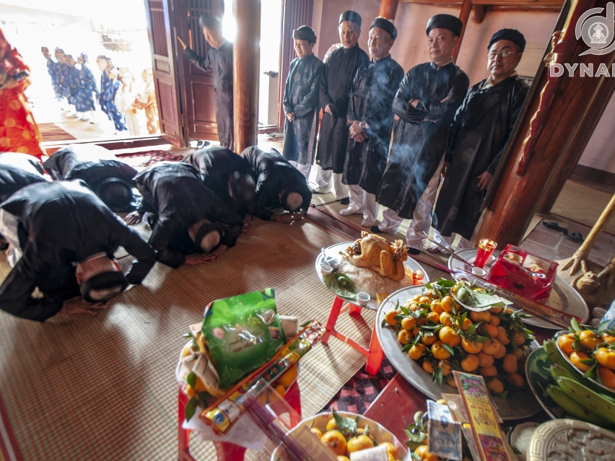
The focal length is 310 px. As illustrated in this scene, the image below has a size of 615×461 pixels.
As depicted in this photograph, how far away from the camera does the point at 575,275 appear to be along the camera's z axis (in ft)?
8.34

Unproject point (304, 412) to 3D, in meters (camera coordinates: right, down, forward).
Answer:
(-0.01, 1.05, 1.77)

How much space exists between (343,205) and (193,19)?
409 centimetres

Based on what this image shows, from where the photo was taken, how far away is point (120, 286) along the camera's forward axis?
232cm

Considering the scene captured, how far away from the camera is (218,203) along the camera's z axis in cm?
311

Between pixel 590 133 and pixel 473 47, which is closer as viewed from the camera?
pixel 590 133

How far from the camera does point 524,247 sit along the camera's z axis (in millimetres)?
3712

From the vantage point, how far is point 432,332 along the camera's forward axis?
1.34 meters

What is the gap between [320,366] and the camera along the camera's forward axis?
2.07 metres

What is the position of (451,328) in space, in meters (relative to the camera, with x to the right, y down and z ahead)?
(0.62, 0.42, 1.28)

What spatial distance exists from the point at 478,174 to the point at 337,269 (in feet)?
6.13

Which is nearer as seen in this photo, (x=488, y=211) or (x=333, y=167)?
(x=488, y=211)

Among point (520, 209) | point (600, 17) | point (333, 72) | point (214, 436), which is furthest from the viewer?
point (333, 72)

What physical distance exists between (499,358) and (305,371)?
119cm

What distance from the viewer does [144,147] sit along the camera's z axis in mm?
5929

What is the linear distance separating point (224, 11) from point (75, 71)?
444cm

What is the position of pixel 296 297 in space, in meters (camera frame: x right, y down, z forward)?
(-0.09, 0.58, 2.64)

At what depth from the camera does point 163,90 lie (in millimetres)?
5990

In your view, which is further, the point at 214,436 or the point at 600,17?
the point at 600,17

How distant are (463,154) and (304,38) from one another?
8.30 feet

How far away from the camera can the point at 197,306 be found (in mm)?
2473

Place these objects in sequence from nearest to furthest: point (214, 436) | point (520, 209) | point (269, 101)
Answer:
point (214, 436) < point (520, 209) < point (269, 101)

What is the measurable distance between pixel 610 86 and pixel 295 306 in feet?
16.2
